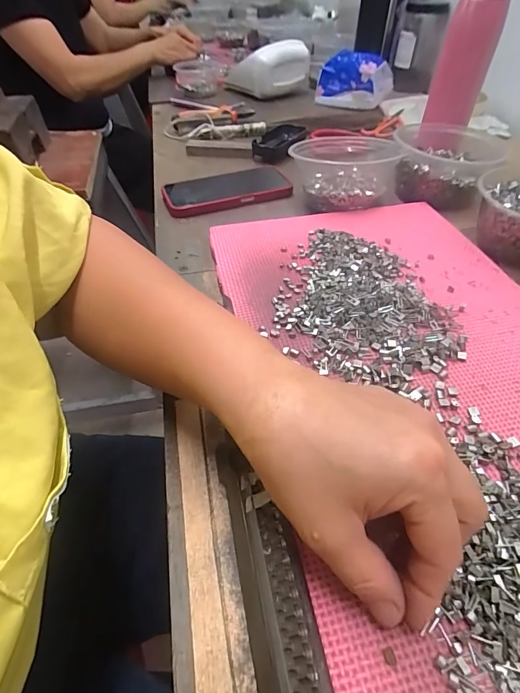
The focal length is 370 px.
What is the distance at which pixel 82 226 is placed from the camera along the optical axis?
0.786 ft

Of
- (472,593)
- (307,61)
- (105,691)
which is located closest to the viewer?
(472,593)

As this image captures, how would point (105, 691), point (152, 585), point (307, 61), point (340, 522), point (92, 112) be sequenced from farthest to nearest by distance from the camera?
point (92, 112) > point (307, 61) > point (152, 585) > point (105, 691) > point (340, 522)

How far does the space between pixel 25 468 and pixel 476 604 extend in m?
0.216

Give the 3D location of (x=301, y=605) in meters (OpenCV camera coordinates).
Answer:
(0.019, 0.118, 0.168)

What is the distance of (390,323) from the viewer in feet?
0.987

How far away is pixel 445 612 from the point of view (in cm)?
17.4

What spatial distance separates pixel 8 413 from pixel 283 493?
0.127m

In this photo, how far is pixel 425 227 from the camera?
41.5 centimetres

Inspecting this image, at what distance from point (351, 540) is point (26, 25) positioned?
3.685 ft

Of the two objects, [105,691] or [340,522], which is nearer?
[340,522]

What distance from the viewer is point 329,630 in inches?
6.78

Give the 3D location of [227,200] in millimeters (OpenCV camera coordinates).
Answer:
(-42, -184, 467)

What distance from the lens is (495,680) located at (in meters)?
0.158

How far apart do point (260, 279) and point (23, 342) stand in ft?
0.733

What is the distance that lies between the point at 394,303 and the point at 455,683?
0.238m

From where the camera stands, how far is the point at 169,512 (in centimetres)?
22.2

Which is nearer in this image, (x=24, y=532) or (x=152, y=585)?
(x=24, y=532)

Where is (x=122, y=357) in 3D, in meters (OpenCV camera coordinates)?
(-0.089, 0.007, 0.240)

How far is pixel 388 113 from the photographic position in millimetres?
677

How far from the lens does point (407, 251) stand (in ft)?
1.252

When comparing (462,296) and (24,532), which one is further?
(462,296)

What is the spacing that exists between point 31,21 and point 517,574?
1.168 metres
